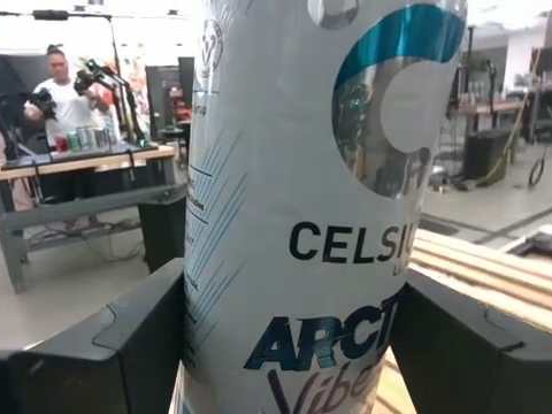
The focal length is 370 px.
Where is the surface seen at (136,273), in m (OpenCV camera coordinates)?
(-1.011, 0.477, 2.618)

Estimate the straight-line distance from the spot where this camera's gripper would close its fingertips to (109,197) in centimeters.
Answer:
269.3

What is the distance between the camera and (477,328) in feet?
0.22

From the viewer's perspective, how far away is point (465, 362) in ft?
0.23

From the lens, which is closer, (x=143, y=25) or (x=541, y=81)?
(x=143, y=25)

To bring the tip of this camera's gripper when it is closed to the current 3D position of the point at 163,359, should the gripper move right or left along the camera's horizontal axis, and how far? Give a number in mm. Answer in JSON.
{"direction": "left", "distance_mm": 27}

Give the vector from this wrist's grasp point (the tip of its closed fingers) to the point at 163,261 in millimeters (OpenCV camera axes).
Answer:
(-738, 337, 2279)

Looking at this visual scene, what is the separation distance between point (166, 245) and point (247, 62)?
239.9cm

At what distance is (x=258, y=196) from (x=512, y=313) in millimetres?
276

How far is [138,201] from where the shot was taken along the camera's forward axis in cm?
252.3

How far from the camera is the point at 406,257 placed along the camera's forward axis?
81 mm

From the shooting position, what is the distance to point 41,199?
280.4cm

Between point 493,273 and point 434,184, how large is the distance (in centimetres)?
429.0

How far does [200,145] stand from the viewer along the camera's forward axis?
0.07m

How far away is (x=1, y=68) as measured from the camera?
3402 mm

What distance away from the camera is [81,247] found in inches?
122.29

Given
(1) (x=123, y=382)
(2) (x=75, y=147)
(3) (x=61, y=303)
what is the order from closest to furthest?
(1) (x=123, y=382), (3) (x=61, y=303), (2) (x=75, y=147)

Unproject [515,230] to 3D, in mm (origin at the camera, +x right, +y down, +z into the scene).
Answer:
(1863, 184, 3015)

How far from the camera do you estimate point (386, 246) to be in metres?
0.07

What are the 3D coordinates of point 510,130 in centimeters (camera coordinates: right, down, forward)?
(266.4, -87.4, 442.3)

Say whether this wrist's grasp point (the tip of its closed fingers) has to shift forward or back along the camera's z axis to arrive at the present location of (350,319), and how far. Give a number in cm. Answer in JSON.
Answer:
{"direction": "back", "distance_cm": 3.5}

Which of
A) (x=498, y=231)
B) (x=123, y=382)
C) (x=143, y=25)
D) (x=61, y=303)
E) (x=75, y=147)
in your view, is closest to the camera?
(x=123, y=382)

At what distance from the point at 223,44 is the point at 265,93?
0.041ft

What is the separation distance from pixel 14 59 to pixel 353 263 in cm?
446.9

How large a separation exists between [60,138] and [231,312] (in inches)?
113.33

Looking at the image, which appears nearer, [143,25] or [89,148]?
[89,148]
